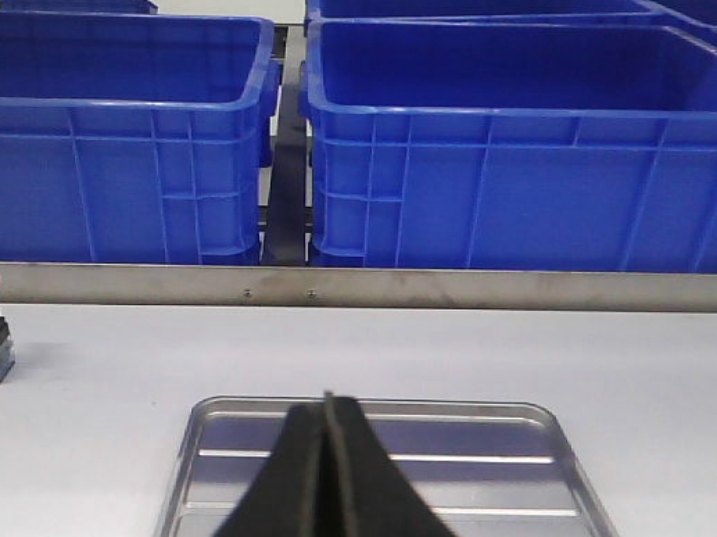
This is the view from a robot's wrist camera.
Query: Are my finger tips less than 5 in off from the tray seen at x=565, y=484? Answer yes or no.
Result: no
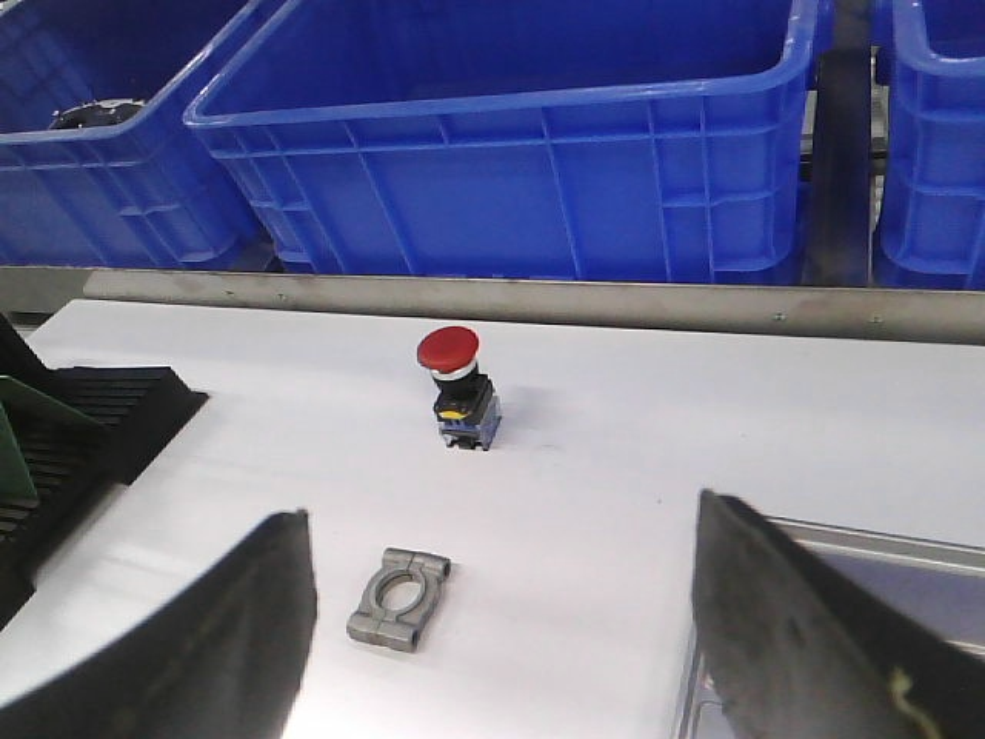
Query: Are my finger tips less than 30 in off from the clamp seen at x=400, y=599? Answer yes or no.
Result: yes
